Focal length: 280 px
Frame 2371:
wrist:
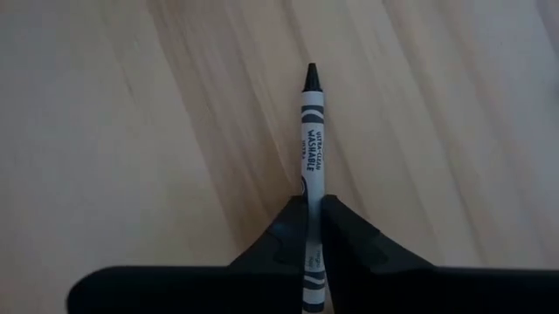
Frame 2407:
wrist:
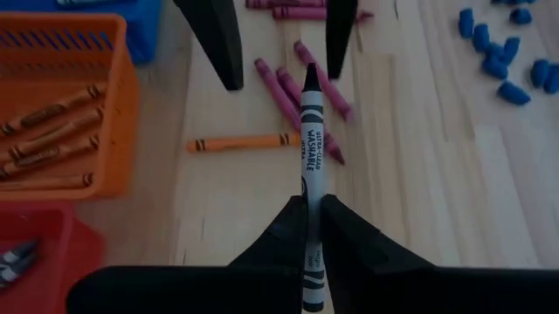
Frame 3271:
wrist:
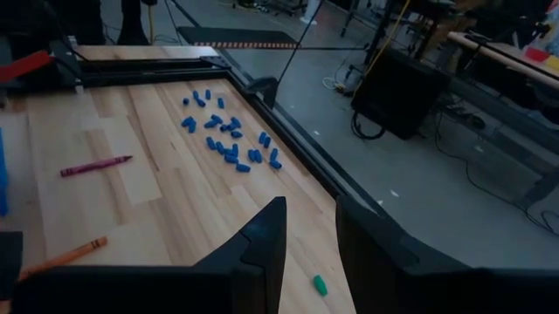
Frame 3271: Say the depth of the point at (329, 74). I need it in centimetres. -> 304.8
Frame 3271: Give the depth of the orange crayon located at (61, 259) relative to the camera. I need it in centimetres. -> 30.4
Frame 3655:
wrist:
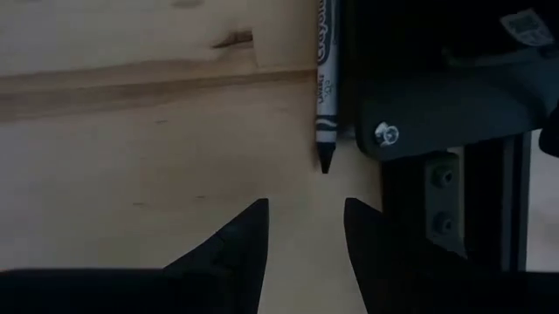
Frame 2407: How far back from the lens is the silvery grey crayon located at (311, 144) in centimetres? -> 10.2
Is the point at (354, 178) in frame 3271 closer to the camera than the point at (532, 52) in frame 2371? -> No
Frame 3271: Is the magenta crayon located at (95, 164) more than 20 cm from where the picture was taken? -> Yes
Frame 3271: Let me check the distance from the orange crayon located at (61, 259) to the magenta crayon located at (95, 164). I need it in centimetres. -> 14.8
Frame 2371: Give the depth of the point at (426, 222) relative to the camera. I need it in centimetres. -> 10.8
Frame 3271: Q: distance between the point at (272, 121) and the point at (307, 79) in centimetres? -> 234.3
